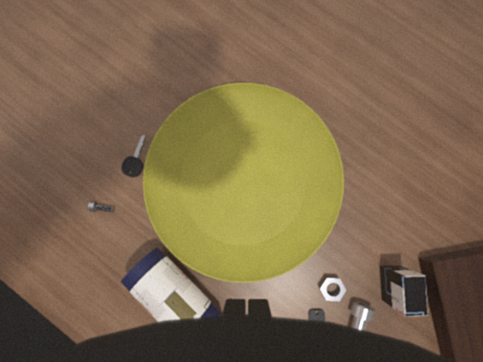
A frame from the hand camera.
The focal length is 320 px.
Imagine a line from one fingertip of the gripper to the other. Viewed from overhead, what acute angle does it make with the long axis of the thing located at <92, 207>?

7 degrees

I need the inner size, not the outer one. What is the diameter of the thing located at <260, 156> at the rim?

0.230 m

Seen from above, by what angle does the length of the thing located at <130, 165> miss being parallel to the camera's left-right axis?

69 degrees

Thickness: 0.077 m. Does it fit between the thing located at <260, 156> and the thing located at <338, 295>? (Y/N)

N

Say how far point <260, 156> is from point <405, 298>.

0.218 m

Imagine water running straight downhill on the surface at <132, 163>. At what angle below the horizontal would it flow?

0 degrees

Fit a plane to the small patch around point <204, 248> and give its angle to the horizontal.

24 degrees

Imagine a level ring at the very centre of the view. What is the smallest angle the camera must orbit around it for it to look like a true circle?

5 degrees

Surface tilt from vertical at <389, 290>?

0 degrees

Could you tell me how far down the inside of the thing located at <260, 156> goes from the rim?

0.021 m

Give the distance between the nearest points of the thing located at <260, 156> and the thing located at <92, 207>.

0.049 m

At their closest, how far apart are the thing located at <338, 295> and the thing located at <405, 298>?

0.044 m

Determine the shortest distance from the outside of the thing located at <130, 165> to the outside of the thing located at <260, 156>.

0.023 m

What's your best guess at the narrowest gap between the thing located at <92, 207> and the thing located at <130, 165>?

0.041 m

